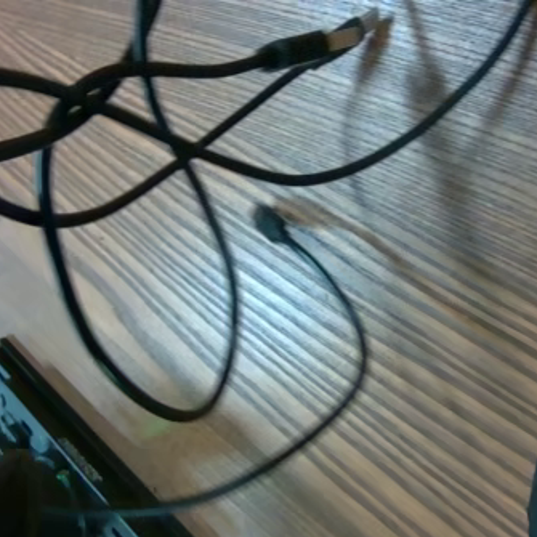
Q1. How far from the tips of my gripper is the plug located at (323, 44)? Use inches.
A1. 5.9 inches

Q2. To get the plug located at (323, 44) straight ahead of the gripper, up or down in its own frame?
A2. up

